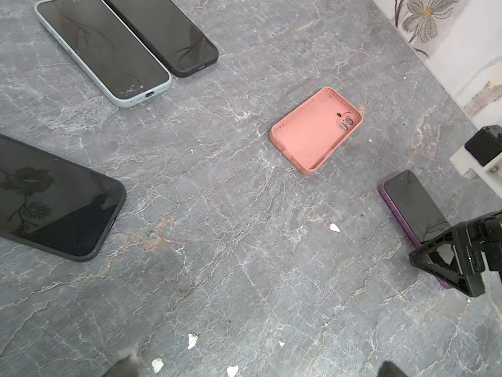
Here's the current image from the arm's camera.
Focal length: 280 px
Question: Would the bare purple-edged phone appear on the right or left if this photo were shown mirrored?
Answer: Left.

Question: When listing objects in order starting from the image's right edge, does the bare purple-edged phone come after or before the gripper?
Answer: Before.

